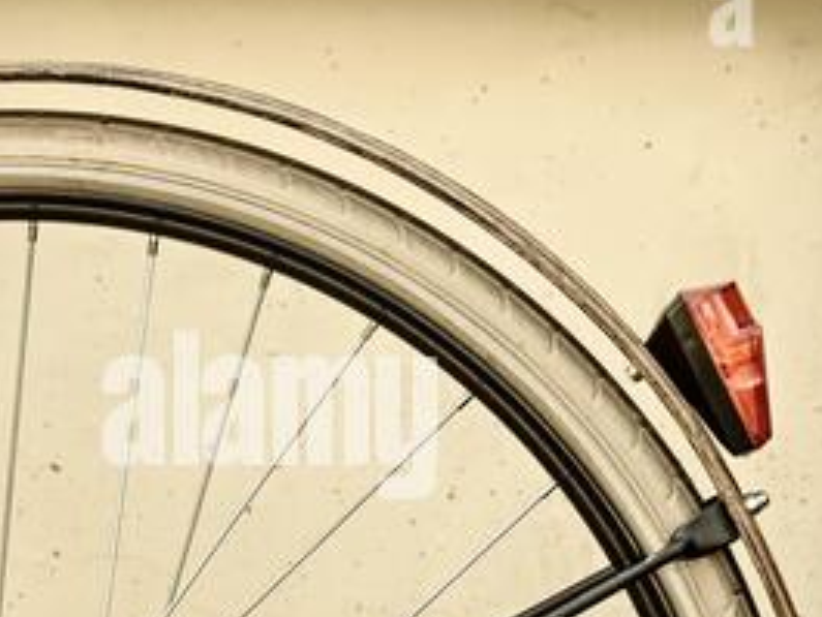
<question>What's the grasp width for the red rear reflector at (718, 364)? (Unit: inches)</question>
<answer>Maybe 1.6 inches.</answer>
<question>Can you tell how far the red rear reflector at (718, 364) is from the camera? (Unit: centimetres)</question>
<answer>Close to 108.9 centimetres.</answer>
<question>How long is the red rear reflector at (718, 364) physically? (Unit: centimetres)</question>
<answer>I make the red rear reflector at (718, 364) about 7.6 centimetres.</answer>
